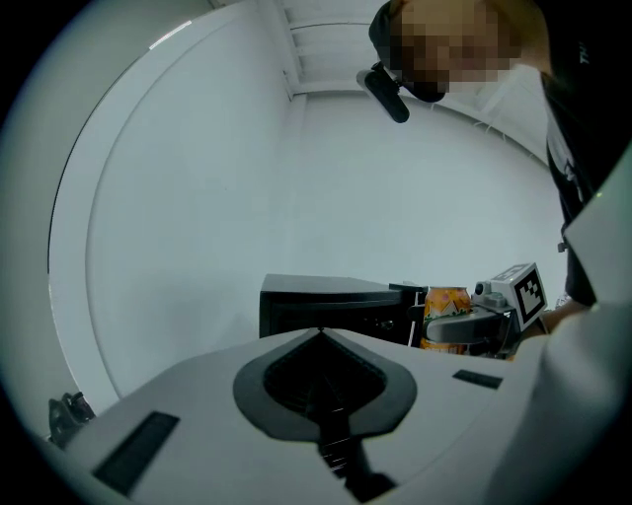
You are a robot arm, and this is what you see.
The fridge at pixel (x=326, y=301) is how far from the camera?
27.8 cm

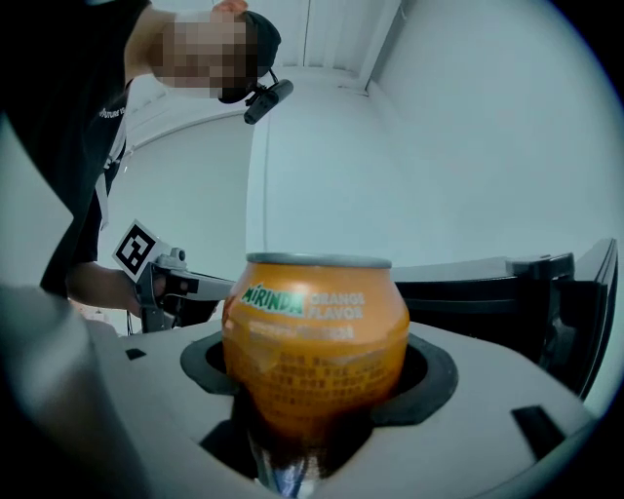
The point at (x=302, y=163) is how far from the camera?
82.2 cm

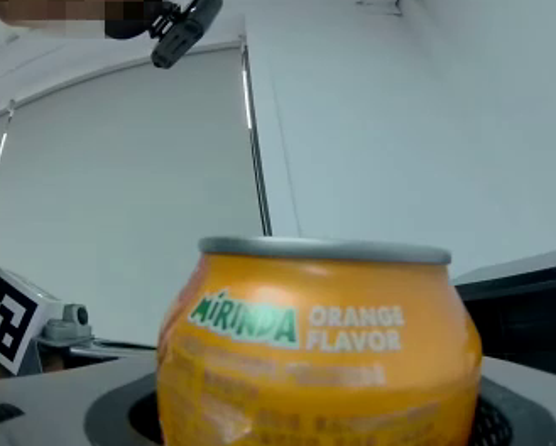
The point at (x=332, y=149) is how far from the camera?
102.4 cm

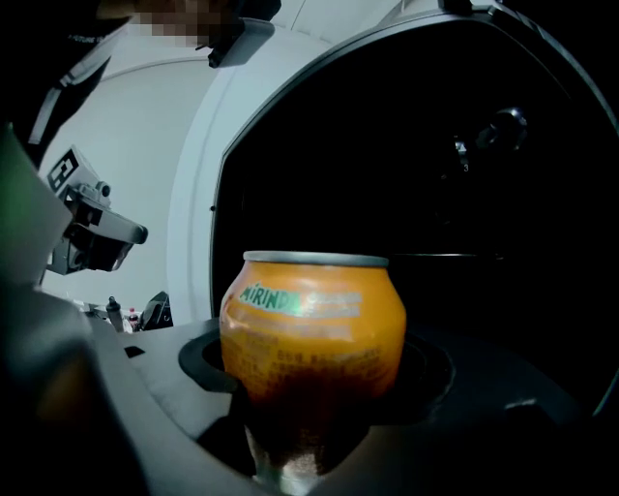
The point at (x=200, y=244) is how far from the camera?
51.3 cm

